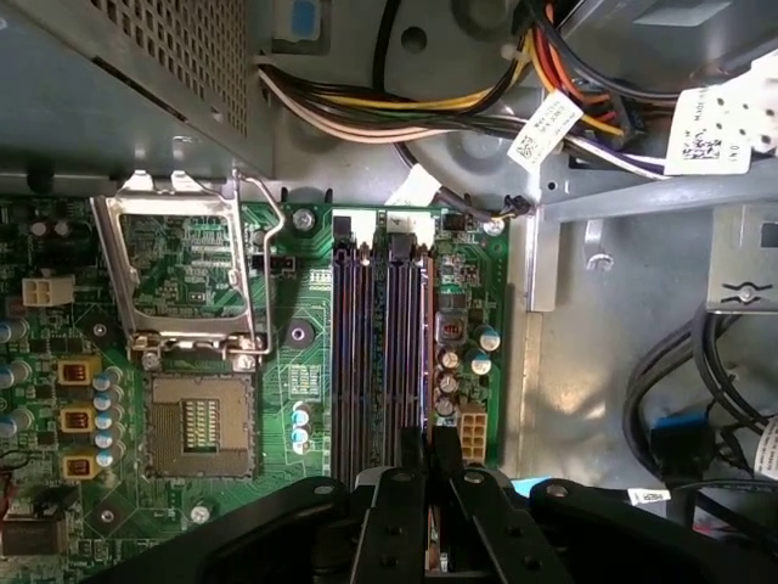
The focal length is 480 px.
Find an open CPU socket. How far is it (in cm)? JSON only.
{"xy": [193, 426], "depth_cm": 18.6}
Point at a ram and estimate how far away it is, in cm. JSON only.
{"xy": [428, 365], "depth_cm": 17.7}
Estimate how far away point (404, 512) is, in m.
0.10
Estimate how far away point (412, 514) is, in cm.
9.6
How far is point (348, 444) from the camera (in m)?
0.18
